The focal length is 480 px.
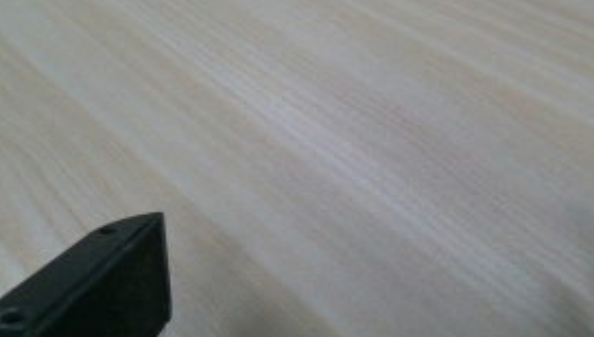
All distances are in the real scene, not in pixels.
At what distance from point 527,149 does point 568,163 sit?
0.035 feet

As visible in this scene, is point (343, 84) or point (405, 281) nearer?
point (405, 281)

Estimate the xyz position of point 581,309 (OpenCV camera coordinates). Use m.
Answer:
(0.064, 0.032, 0.099)

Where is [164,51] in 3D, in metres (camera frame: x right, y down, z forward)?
(-0.041, -0.037, 0.157)

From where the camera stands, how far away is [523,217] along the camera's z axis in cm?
11.2

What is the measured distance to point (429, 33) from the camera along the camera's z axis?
145 millimetres

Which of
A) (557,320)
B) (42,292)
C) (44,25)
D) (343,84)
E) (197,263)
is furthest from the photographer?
(44,25)

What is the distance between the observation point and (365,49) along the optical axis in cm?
14.6

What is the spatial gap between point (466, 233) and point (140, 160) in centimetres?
9.0

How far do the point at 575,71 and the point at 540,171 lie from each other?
36 mm

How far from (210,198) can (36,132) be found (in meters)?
0.061

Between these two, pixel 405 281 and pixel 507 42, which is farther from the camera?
pixel 507 42

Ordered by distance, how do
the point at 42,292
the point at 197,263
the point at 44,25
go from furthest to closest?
the point at 44,25, the point at 197,263, the point at 42,292

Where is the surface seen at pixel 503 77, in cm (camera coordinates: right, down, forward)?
(5.9, -2.6, 13.3)

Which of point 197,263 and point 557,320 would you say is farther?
point 197,263

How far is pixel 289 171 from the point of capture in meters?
0.128

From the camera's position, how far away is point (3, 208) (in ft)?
0.449

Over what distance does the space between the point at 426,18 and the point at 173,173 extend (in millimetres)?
90

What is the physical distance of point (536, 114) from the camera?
12.5 centimetres

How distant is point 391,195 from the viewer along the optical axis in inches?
4.73

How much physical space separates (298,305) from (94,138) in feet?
0.258

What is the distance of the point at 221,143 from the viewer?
0.136 metres

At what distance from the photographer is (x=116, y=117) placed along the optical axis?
147 mm
